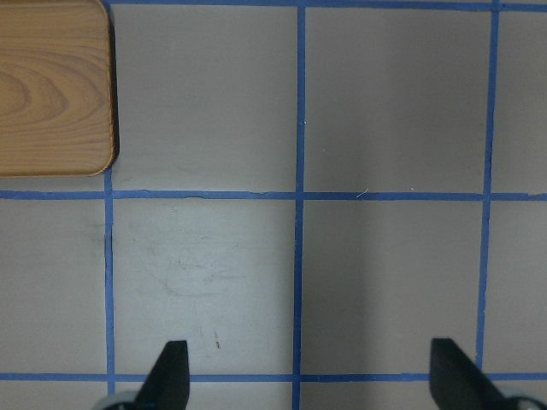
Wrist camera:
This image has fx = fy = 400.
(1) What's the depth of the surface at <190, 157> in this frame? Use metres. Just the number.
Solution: 0.499
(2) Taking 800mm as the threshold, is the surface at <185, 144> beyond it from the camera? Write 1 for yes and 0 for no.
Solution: 0
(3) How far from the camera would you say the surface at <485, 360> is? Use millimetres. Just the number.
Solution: 523
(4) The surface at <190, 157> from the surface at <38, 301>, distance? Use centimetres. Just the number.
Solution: 26.9
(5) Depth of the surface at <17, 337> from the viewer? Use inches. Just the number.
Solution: 20.0
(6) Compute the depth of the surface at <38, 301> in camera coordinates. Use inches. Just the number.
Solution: 19.9
